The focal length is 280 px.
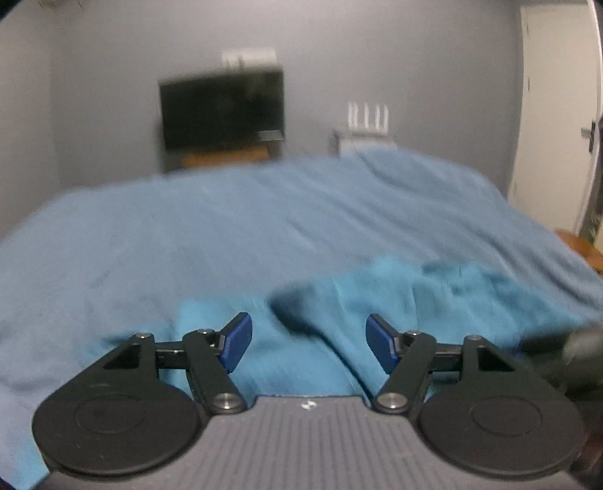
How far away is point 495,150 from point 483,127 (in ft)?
0.827

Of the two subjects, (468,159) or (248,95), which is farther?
(468,159)

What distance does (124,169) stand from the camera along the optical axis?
1704mm

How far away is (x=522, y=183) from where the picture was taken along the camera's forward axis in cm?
190.7

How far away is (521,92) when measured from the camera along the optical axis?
5.442ft

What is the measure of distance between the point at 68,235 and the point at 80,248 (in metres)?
0.144

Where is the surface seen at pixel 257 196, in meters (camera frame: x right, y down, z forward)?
(-0.126, -0.137, 0.704)

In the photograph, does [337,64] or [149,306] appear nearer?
[149,306]

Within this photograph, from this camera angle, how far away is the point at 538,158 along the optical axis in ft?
5.456

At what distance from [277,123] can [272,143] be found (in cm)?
17.3

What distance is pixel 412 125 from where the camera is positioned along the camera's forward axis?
1.782 metres

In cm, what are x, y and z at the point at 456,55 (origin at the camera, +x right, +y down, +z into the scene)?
(114.1, -147.9, 151.6)

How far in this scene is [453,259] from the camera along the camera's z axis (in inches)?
17.03

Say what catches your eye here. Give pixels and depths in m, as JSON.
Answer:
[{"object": "dark television", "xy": [222, 109], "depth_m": 1.507}, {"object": "bed", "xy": [226, 226], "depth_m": 0.574}]

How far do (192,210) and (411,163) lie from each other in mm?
647

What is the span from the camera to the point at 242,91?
1.469 m

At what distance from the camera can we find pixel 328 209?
24.49 inches
